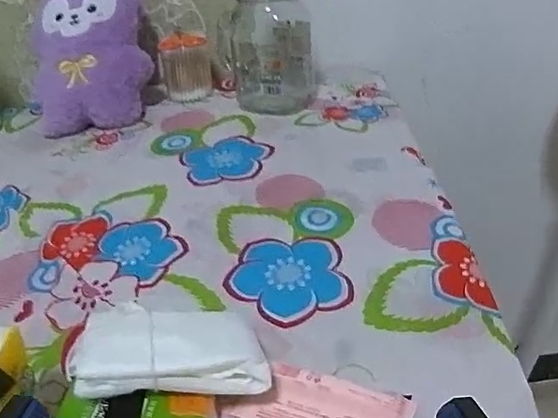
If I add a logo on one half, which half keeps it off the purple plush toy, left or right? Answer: right
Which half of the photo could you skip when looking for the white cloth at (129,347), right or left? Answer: right
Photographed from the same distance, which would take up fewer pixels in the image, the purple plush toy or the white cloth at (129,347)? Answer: the white cloth
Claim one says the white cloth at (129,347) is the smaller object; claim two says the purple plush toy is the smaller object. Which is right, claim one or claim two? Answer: claim one
